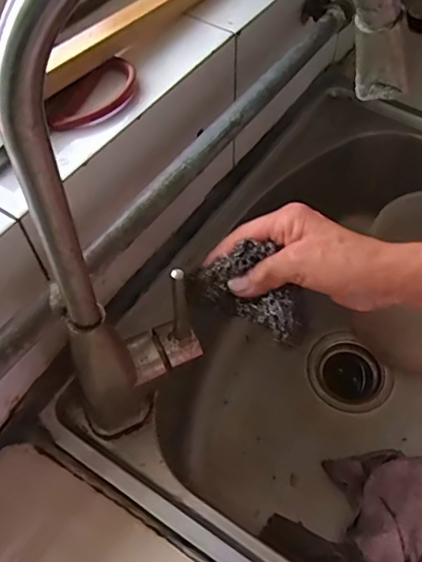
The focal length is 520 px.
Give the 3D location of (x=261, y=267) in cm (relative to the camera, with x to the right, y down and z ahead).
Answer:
(3.8, -1.0, 37.7)

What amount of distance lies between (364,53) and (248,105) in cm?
21.7

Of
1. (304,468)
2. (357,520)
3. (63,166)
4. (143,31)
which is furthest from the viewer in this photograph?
(304,468)

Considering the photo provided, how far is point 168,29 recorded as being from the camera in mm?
466

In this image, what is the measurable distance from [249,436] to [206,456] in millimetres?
58

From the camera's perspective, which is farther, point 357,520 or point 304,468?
point 304,468

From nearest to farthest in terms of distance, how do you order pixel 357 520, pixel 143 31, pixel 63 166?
pixel 63 166 < pixel 143 31 < pixel 357 520

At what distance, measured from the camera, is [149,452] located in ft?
1.412

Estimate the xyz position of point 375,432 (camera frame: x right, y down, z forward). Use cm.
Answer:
(19.9, 18.2, 61.7)

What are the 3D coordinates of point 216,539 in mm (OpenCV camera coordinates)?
(5, 188, 383)

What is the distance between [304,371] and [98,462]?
32.5cm

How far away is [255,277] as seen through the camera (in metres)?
0.380

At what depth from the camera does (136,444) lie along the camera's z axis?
43.4 centimetres

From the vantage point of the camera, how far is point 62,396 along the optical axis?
0.443m

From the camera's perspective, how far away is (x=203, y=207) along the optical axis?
56.0 cm

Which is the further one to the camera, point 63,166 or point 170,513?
point 170,513

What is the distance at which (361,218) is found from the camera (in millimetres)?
735

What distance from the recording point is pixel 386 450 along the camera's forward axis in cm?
58.1

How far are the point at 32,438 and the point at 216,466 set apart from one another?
23.6cm

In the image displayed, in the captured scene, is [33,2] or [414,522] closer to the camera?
[33,2]

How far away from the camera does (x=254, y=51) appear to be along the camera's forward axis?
564 mm

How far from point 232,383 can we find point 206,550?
11.06 inches

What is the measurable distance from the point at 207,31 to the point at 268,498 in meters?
0.486
